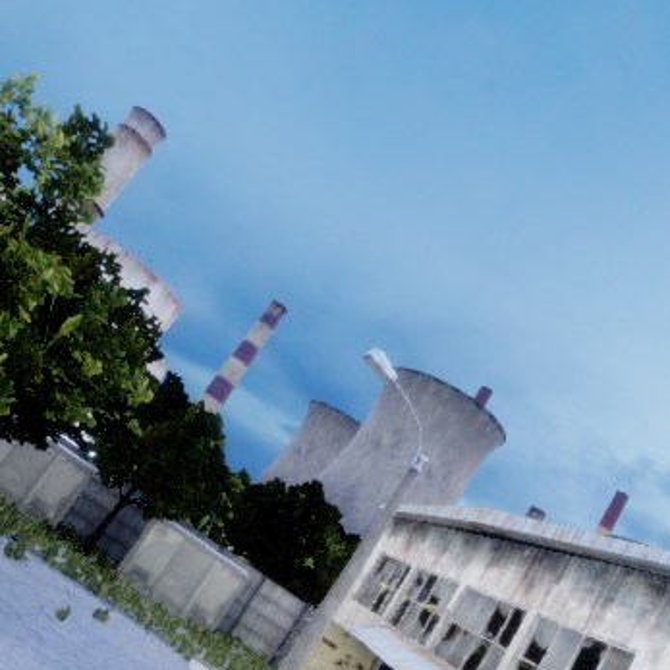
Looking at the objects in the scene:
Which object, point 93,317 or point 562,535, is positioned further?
point 562,535

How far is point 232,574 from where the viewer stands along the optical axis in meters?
28.5

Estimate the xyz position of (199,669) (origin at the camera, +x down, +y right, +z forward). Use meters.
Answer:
(12.81, -5.18, 21.88)

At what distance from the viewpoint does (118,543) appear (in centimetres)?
3065

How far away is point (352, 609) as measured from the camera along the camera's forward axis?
2719 cm

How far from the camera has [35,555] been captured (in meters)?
21.8

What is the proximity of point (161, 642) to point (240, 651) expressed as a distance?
9447 mm

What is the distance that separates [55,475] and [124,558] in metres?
5.12

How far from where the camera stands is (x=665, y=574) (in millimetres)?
14708

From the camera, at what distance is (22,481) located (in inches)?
1049

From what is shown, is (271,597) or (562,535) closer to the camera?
(562,535)

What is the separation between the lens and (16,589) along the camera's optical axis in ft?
55.4

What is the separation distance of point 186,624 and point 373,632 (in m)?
9.61

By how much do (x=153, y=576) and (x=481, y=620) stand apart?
16.5 m

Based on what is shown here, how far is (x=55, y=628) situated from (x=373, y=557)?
16529 mm

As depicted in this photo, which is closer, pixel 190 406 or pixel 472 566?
pixel 472 566

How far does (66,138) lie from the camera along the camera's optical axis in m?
11.4

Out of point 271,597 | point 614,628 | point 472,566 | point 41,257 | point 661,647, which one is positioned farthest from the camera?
point 271,597

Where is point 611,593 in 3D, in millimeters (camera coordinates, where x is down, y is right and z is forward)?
(6618, 6866, 15636)

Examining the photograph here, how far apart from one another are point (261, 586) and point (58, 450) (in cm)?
1317

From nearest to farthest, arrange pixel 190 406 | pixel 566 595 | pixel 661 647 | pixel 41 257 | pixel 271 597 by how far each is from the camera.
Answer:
pixel 41 257 → pixel 661 647 → pixel 566 595 → pixel 271 597 → pixel 190 406

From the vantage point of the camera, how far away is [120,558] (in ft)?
100

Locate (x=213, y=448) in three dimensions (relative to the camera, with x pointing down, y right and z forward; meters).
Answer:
(6.98, -7.37, 35.72)
